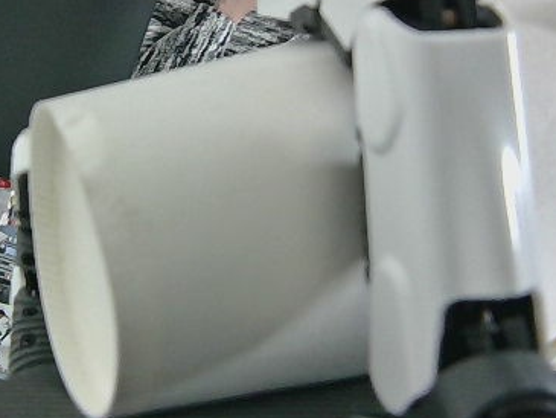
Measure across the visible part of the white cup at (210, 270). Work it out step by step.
Physical size ≈ 4.8 cm
Edge pixels: (176, 71), (232, 395)
Size in pixels = √((232 − 176)² + (395 − 71)²) = 329 px
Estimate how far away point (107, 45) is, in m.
0.691
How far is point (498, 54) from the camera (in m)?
0.081
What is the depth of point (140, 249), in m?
0.092
